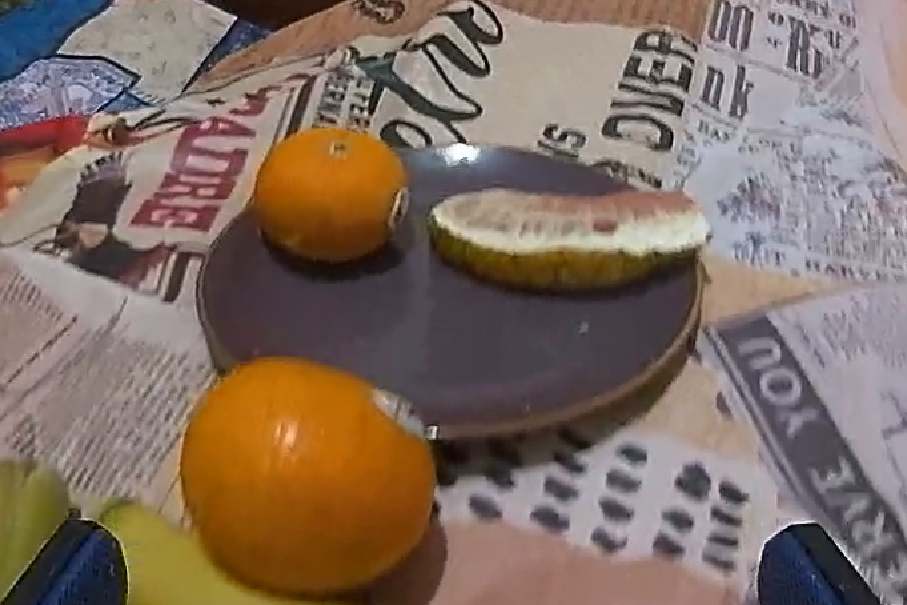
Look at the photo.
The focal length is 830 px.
Prompt: To have a horizontal scan of the image reach the big orange at column 309, row 480 before the peeled pomelo wedge at column 501, row 233, should it begin at the left or right edge?
Response: Left

Prompt: If the peeled pomelo wedge at column 501, row 233 slid steadily rightward across the picture while the small orange at column 330, row 192 stayed put, would their side-to-side gap shrink at first?
Response: No

Prompt: If a flash went off at the camera, which object would its light reach first, the peeled pomelo wedge at column 501, row 233 or the big orange at column 309, row 480?
Response: The big orange

Prompt: When painting this scene from back to front, would the big orange at column 309, row 480 be painted before the small orange at column 330, row 192?
Response: No

